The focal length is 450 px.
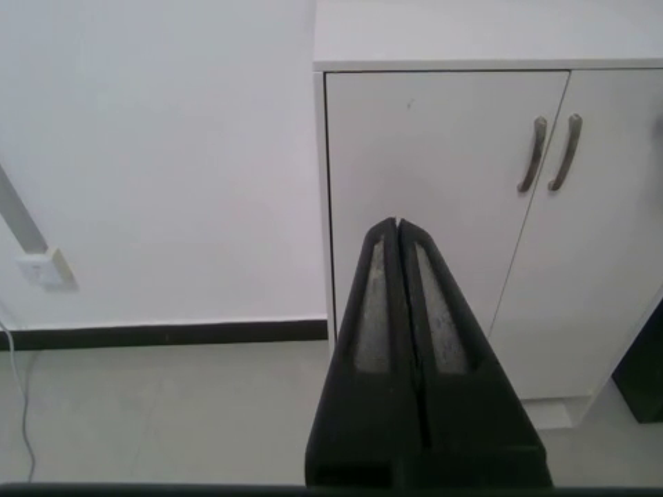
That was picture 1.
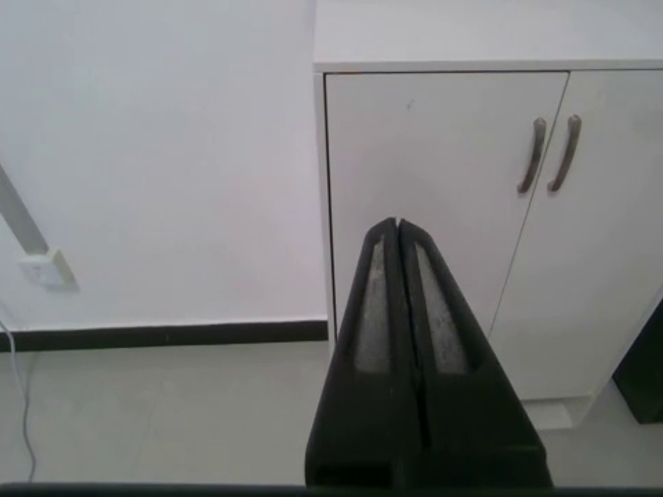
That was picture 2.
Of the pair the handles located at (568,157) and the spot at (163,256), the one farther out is the spot at (163,256).
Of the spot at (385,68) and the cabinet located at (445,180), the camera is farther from the cabinet located at (445,180).
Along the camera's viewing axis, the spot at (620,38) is 397 mm out.
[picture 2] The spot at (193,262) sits 815 mm from the camera.
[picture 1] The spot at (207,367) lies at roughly 913 mm from the camera.
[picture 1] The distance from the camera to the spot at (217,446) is 803 mm.
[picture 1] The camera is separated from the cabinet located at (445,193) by 438 mm.
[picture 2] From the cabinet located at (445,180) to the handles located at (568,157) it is 117 mm.
